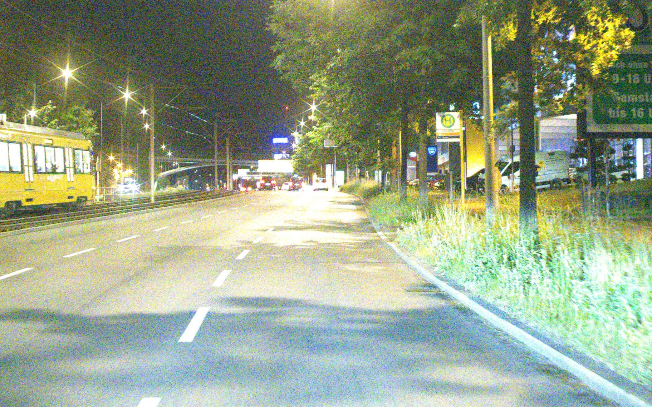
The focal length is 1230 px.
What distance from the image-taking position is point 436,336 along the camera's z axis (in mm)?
12230

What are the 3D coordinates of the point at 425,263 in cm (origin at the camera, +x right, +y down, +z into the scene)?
(172, 103, 2127)

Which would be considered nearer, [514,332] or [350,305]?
[514,332]

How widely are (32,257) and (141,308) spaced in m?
9.44

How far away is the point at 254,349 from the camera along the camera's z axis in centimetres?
1115

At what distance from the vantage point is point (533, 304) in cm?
1304

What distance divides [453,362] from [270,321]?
11.5ft

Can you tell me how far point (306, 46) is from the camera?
39064mm

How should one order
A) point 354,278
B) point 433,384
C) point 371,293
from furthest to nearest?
1. point 354,278
2. point 371,293
3. point 433,384

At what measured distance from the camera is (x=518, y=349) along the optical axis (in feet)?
37.3

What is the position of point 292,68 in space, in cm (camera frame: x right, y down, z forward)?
(-112, -447, 4080)

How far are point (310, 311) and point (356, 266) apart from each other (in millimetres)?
7770

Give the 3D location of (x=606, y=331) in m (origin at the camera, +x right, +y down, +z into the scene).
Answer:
(2.41, 1.10, 10.53)

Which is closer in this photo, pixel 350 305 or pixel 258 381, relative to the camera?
pixel 258 381

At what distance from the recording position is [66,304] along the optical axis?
14962mm

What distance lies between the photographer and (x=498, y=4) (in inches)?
850

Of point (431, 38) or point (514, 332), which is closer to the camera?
point (514, 332)

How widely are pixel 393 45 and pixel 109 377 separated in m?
27.1

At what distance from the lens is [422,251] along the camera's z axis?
2368 cm

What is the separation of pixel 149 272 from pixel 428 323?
25.4 ft

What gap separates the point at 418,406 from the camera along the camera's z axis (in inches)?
334

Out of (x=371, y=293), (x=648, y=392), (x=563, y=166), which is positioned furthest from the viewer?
(x=563, y=166)

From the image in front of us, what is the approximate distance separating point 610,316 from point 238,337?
11.9 feet
